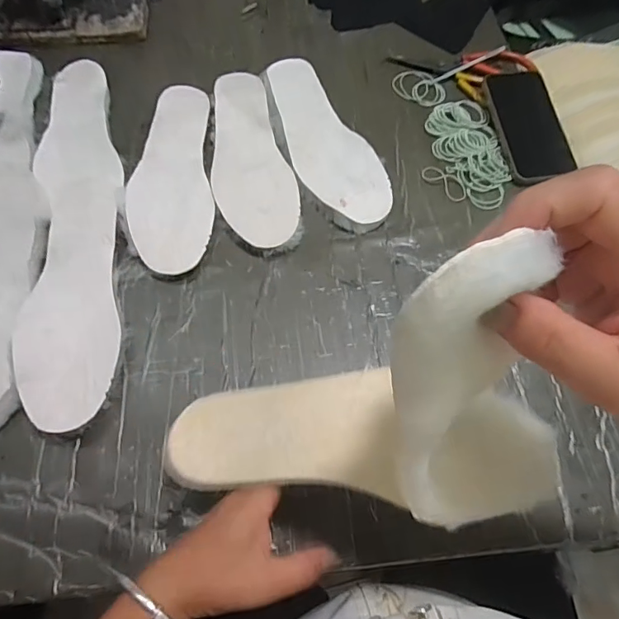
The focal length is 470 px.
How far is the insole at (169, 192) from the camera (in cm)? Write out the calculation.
Endpoints: (170, 86), (169, 275)
True span ≈ 21.8 cm
Span in pixels = √((170 - 169)² + (275 - 86)²) = 189 px
Depth = focal length × true span / span in pixels = 470 × 21.8 / 189 = 54.2 cm
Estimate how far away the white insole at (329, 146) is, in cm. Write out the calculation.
Endpoints: (266, 67), (381, 223)
True span ≈ 23.3 cm
Span in pixels = √((381 - 266)² + (223 - 67)²) = 194 px
Depth = focal length × true span / span in pixels = 470 × 23.3 / 194 = 56.4 cm
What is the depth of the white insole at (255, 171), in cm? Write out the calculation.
Endpoints: (220, 75), (279, 247)
True span ≈ 21.5 cm
Span in pixels = √((279 - 220)² + (247 - 75)²) = 182 px
Depth = focal length × true span / span in pixels = 470 × 21.5 / 182 = 55.5 cm
